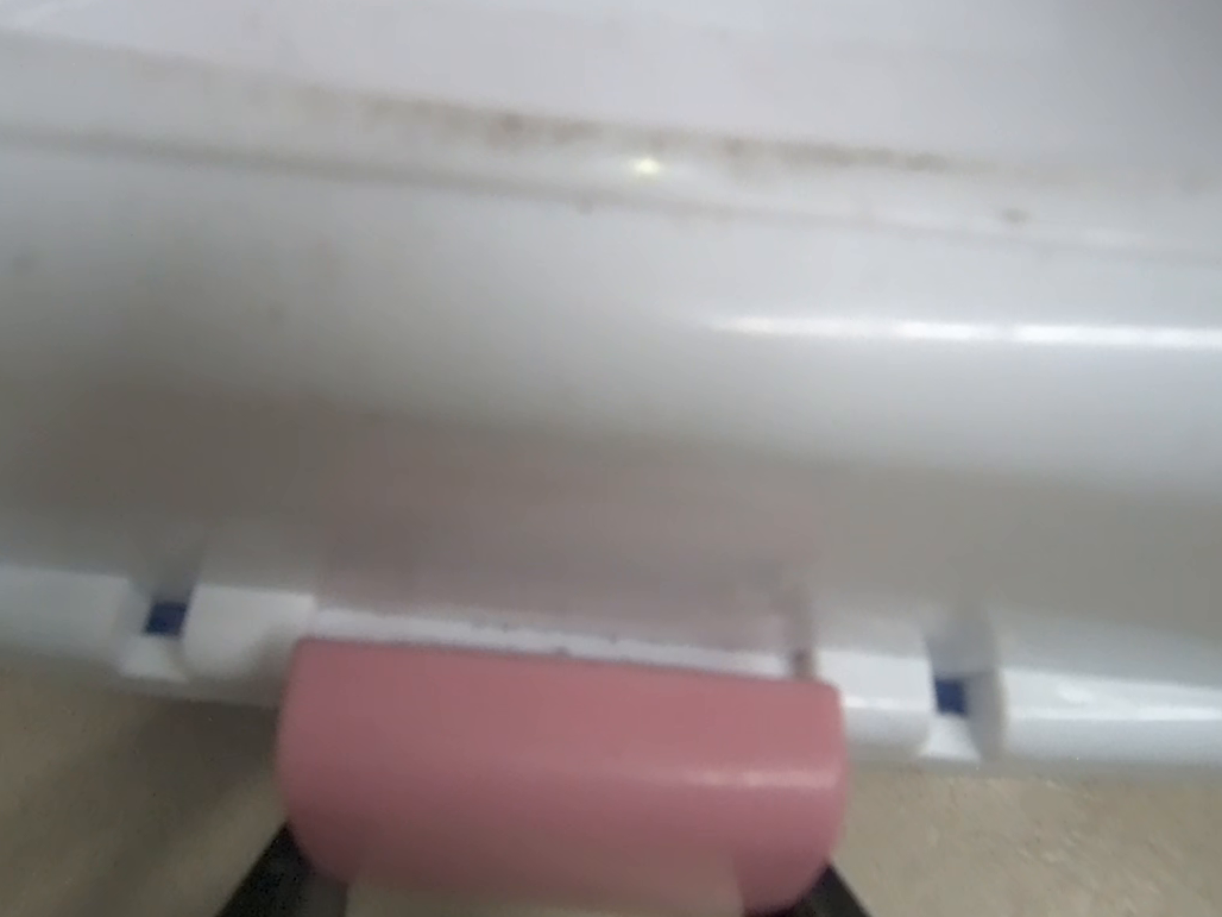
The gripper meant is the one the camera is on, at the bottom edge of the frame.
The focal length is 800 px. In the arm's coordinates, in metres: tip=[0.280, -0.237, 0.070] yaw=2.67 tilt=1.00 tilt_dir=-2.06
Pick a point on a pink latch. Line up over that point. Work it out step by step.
Pink latch: at (560, 770)
Spot straight below the gripper: (533, 858)
Offset right in the image ≈ 0.002 m
Offset up in the image ≈ 0.005 m
Image right, in the arm's axes = (cos(yaw), sin(yaw)) = (cos(2.67), sin(2.67)) = (-0.891, 0.454)
Image up, in the arm's axes = (-sin(yaw), cos(yaw)) = (-0.454, -0.891)
Move = offset right × image right + offset up × image up = 0.002 × (-0.891, 0.454) + 0.005 × (-0.454, -0.891) = (-0.004, -0.004) m
Target = tip + move = (0.280, -0.237) + (-0.004, -0.004) = (0.276, -0.241) m
Length of the move = √((-0.004)² + (-0.004)²) = 0.006 m
Already lined up (within 0.02 m)? 0.006 < 0.02, so yes
